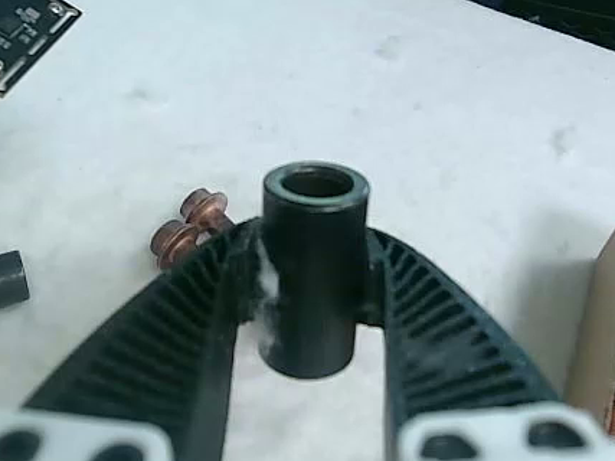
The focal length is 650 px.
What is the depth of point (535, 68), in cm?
40.5
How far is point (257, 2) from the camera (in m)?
0.41
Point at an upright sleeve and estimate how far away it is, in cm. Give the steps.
Location: (317, 208)
Edge pixels: (303, 378), (320, 162)
Span in the image = sqrt((320 - 303)^2 + (378 - 162)^2) = 217 px
True span: about 4.3 cm
Depth = focal length * true span / span in the image = 650 * 4.3 / 217 = 12.9 cm
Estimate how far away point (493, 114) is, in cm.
36.0
